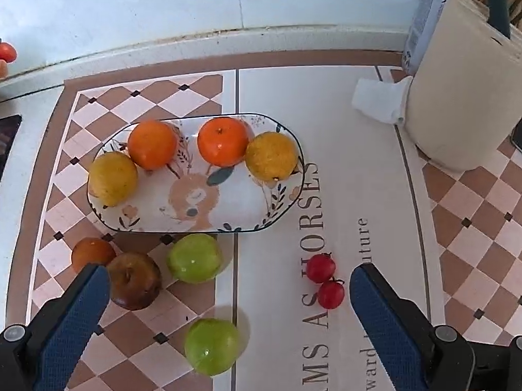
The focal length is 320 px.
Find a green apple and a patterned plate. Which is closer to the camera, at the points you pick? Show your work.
Green apple: pixel (194, 259), depth ≈ 31.2 cm
Patterned plate: pixel (189, 196), depth ≈ 39.0 cm
Depths: 31.2 < 39.0
Closer: green apple
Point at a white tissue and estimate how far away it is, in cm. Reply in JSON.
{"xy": [381, 101], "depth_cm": 40.8}
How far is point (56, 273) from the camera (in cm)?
37.4
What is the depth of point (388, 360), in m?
0.075
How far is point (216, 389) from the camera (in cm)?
29.1
